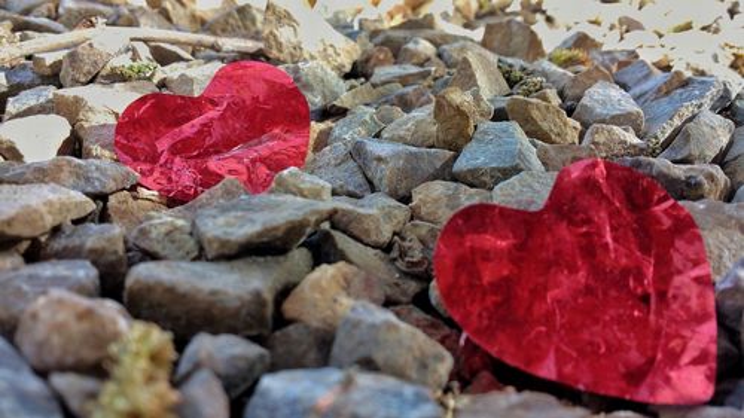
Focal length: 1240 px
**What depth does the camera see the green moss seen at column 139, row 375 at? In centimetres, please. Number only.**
18.9

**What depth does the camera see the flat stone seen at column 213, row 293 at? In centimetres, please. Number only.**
22.3

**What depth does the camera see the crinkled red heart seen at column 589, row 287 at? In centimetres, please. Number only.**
24.3

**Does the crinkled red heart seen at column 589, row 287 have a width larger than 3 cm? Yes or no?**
Yes.

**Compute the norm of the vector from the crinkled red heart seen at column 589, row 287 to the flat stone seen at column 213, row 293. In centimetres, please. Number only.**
7.4

